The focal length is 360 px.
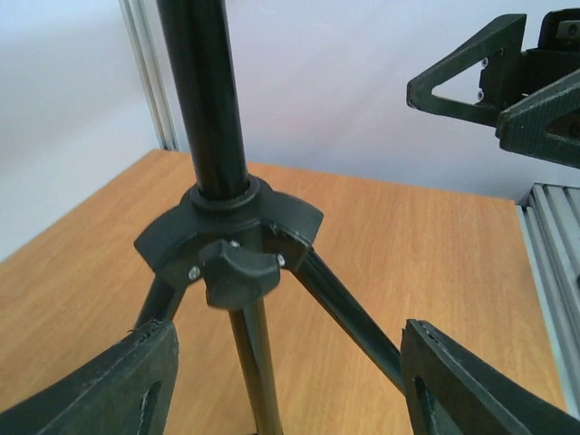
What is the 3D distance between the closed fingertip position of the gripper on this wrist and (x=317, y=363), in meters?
0.296

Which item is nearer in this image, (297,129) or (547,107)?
(547,107)

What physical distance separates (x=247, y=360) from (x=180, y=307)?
253mm

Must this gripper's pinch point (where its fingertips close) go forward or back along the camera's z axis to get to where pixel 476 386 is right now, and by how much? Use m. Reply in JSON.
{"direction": "back", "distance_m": 0.032}

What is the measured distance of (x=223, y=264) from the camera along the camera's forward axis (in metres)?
0.108

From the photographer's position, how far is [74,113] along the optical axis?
22.76 inches

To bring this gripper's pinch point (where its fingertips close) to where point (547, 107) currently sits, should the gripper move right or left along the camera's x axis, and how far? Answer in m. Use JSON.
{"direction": "right", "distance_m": 0.097}

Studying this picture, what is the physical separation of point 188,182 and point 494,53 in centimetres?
54.0

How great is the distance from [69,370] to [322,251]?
1.065 ft

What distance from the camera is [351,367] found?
359 millimetres

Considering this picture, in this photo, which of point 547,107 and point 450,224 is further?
point 450,224

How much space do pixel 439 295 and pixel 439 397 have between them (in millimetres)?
391

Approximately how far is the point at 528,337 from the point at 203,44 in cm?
43.4

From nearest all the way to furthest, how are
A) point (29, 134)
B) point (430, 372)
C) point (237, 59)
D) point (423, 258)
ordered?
point (430, 372), point (423, 258), point (29, 134), point (237, 59)

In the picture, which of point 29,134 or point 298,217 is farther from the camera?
point 29,134

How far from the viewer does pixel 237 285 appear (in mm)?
112

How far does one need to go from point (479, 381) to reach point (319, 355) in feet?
1.076

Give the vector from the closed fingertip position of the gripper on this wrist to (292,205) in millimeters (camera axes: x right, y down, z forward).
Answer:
(1, -37, 39)

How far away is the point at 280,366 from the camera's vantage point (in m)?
0.363

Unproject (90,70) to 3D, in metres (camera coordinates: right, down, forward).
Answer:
(-0.332, -0.244, 0.592)

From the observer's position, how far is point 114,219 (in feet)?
1.881

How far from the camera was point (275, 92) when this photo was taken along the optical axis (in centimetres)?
65.6

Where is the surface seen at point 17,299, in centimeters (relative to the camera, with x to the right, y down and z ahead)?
(-34.3, 10.8, 44.7)

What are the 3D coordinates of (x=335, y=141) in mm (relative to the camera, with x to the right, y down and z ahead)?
(92, -138, 672)

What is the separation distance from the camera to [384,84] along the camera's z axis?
0.587 m

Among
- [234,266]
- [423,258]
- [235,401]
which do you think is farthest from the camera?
[423,258]

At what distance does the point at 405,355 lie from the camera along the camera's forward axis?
90 mm
